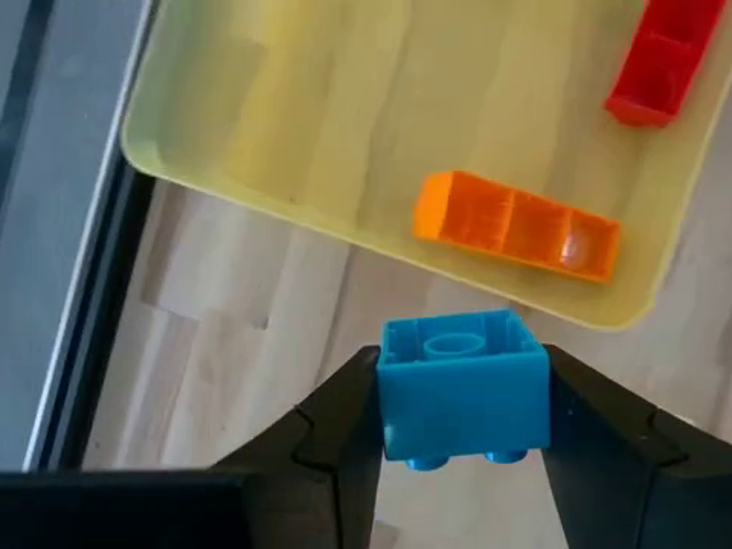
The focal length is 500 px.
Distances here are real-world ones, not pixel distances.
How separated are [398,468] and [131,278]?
8.07 inches

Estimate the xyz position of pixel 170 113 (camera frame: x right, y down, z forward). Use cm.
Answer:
(-10.1, -8.4, 26.8)

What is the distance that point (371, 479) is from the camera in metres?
0.082

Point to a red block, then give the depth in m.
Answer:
[662, 57], 0.211 m

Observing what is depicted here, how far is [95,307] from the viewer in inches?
12.47

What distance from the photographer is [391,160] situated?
0.284 metres

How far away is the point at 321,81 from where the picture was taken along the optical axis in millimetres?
296

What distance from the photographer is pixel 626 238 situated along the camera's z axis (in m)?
0.235

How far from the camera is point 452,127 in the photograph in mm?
274

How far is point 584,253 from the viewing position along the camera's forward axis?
226 millimetres

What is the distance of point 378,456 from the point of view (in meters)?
0.089

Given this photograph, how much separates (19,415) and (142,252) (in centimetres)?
14.3

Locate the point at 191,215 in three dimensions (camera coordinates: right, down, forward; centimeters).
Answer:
(-10.7, -3.6, 31.8)

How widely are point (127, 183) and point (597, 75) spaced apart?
0.278 meters

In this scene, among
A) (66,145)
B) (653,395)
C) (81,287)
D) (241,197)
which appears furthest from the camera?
(66,145)

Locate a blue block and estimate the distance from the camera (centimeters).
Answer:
(464,386), 8.7 centimeters

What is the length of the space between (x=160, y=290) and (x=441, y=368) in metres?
0.275

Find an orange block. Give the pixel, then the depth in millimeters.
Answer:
[517,226], 220 millimeters

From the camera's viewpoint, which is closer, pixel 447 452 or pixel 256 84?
pixel 447 452

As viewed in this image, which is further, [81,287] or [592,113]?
[81,287]
